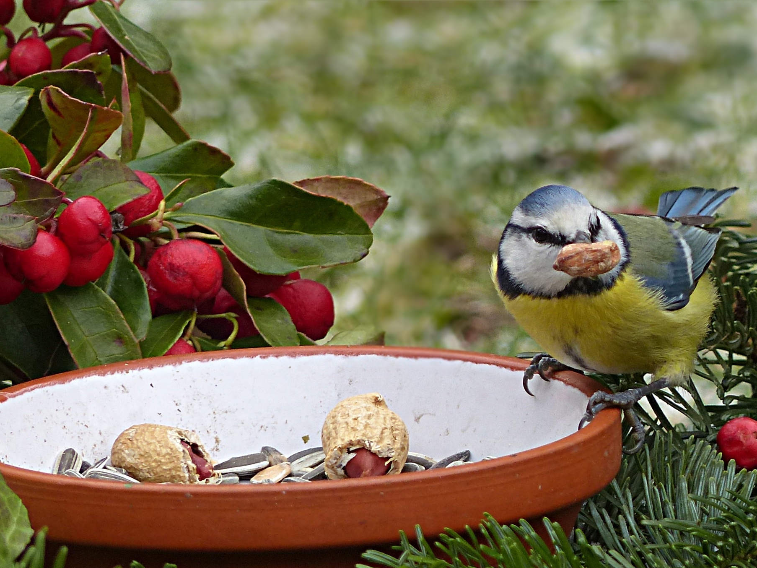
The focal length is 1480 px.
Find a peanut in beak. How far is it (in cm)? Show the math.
Pixel: (588, 259)
Edge pixels: (552, 264), (619, 254)
Size in pixels = √((619 − 552)² + (264 − 254)²) = 68 px
True size ≈ 1.5 cm
Distance = focal length × true size / size in pixels = 1480 × 1.5 / 68 = 32.6 cm
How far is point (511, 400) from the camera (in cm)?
30.7
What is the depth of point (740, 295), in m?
0.347
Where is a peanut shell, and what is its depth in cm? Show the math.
Pixel: (158, 454)
Edge pixels: (113, 446), (212, 463)
Size in pixels = √((212 − 113)² + (463 − 446)²) = 100 px
True size ≈ 2.0 cm
Distance = focal length × true size / size in pixels = 1480 × 2.0 / 100 = 29.6 cm
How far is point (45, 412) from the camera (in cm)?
29.4
